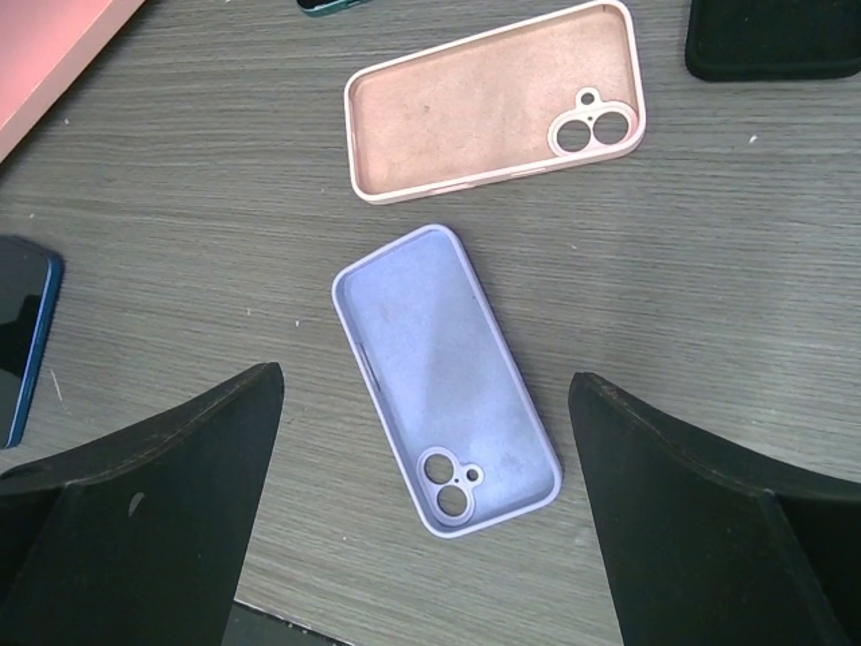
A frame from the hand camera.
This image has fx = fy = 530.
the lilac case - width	7.6 centimeters.
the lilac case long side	15.4 centimeters.
